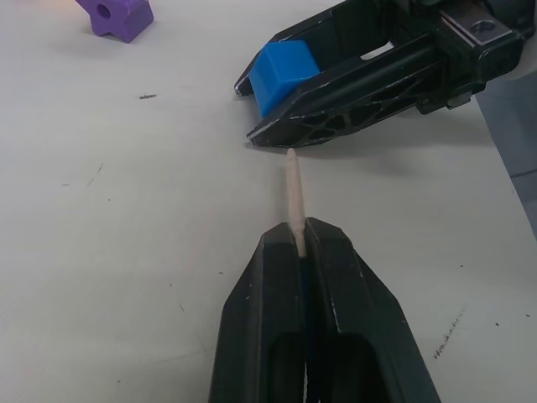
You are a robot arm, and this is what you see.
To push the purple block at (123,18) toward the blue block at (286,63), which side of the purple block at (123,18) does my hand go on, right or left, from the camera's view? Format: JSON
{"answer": "left"}
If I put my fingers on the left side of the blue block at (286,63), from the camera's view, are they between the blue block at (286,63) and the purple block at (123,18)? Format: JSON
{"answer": "yes"}
